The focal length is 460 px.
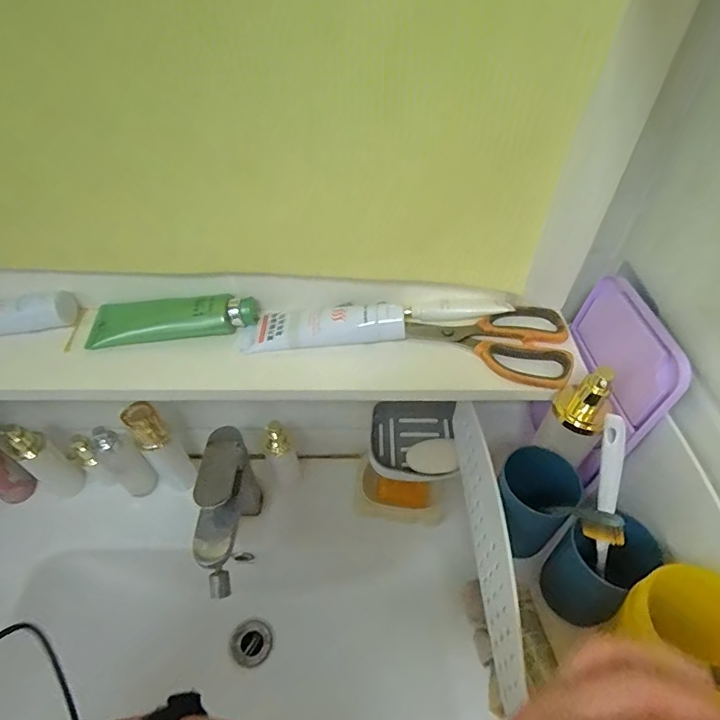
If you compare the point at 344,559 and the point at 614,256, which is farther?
the point at 344,559

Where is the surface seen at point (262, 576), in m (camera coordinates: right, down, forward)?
(-0.150, 0.332, 0.710)

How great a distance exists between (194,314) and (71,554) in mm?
437

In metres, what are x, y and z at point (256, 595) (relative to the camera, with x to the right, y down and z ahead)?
(-0.158, 0.361, 0.710)

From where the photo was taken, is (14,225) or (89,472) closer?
(14,225)

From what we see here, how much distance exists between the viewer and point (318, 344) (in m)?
0.43

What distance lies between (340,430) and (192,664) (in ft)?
1.33

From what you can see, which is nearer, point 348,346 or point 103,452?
point 348,346

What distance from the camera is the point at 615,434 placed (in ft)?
1.10

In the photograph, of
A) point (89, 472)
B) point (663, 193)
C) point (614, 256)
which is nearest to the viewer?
point (663, 193)

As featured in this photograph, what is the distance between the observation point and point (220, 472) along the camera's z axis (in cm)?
51.8

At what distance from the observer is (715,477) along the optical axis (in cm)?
31.8

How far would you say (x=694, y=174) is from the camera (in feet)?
1.26

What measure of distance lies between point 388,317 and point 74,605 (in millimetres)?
593

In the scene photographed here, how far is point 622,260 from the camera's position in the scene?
440mm

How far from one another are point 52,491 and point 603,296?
755 millimetres

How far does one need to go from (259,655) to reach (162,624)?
15.3 cm

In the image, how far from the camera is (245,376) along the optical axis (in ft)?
1.40

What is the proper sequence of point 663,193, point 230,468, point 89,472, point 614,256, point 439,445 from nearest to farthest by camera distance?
point 663,193 < point 614,256 < point 230,468 < point 439,445 < point 89,472

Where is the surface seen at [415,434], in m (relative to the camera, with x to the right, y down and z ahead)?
(0.072, 0.097, 0.599)

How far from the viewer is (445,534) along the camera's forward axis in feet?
2.41

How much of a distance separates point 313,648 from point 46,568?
1.316 feet

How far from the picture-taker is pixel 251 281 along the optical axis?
1.442ft
